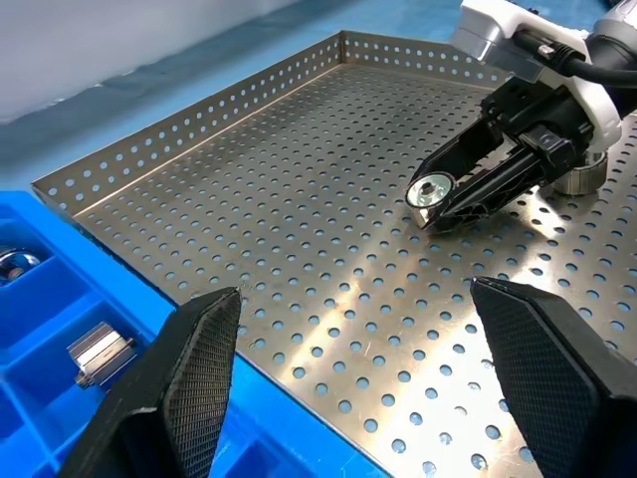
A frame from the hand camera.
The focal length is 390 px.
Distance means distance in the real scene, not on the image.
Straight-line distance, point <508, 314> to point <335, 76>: 44.9 cm.
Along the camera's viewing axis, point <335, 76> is 47.8 cm out.
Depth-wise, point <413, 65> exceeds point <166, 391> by 39.1 cm.
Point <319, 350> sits 20.7 cm from the camera.
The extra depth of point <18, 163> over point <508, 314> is 31.6 cm.
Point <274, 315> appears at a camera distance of 22.4 cm.
